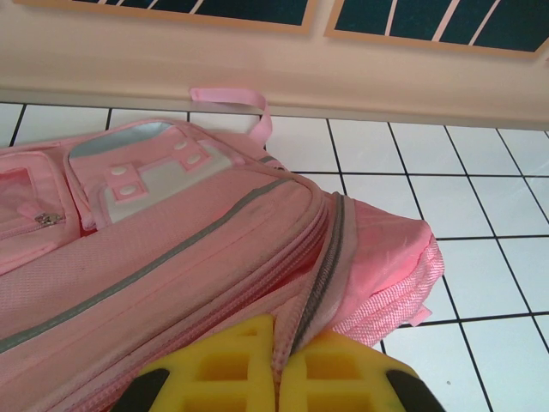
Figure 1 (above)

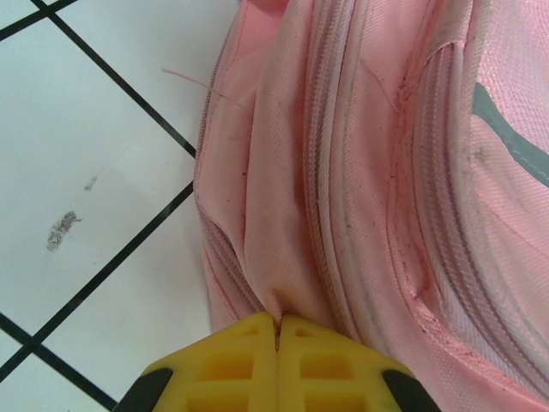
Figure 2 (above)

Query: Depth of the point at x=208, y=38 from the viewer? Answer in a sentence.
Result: Measured from the camera, the point at x=208, y=38 is 17.9 centimeters away.
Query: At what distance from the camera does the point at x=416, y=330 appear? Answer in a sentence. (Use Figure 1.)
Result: The distance from the camera to the point at x=416, y=330 is 36.6 centimeters.
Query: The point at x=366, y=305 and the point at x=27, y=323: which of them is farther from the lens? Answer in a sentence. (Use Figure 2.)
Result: Of the point at x=366, y=305 and the point at x=27, y=323, the one sitting further away is the point at x=27, y=323.
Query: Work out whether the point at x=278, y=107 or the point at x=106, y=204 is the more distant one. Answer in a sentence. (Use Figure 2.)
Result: Of the point at x=278, y=107 and the point at x=106, y=204, the one sitting further away is the point at x=106, y=204.
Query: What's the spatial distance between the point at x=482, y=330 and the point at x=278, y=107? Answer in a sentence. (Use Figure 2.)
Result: The distance from the point at x=482, y=330 to the point at x=278, y=107 is 8.2 centimeters.
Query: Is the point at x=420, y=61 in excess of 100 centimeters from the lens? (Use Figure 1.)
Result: No
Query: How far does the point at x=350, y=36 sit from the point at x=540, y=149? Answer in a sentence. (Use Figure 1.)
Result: The point at x=350, y=36 lies at a distance from the point at x=540, y=149 of about 38.7 centimeters.
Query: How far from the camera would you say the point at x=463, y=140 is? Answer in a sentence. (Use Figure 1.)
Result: From where the picture was taken, the point at x=463, y=140 is about 53.5 centimeters away.
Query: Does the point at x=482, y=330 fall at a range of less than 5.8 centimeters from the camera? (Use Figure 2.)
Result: No
